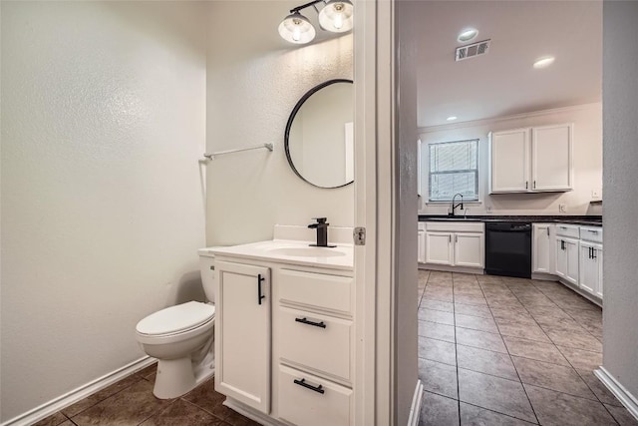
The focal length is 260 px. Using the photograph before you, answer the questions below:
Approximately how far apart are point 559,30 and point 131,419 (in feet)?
13.1

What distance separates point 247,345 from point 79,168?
4.45 feet

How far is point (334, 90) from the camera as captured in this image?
62.5 inches

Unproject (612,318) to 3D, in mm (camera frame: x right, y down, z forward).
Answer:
(1648, 593, 1440)

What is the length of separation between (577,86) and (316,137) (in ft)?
11.9

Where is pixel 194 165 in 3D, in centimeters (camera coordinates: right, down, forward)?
(-99, -38, 205)

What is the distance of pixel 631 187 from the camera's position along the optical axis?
1300 millimetres

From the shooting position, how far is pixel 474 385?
1.49m

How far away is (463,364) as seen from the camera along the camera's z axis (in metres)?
1.69

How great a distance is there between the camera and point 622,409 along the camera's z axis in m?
1.29

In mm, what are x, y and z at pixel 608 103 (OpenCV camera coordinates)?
(1651, -625, 1463)

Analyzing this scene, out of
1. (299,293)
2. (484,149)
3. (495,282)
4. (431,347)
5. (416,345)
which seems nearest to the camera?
(299,293)

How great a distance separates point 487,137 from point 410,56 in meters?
4.00

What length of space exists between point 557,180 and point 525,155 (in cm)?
54

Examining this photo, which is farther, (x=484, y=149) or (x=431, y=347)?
(x=484, y=149)

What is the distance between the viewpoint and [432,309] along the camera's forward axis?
8.53ft

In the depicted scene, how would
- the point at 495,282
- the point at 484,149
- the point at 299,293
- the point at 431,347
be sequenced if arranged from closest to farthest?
1. the point at 299,293
2. the point at 431,347
3. the point at 495,282
4. the point at 484,149

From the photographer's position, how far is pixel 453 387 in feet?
4.84

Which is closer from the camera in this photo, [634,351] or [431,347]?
[634,351]

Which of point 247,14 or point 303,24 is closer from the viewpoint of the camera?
point 303,24

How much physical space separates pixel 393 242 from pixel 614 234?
155 cm

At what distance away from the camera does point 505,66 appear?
2727 millimetres

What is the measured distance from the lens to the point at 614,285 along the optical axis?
4.67 ft
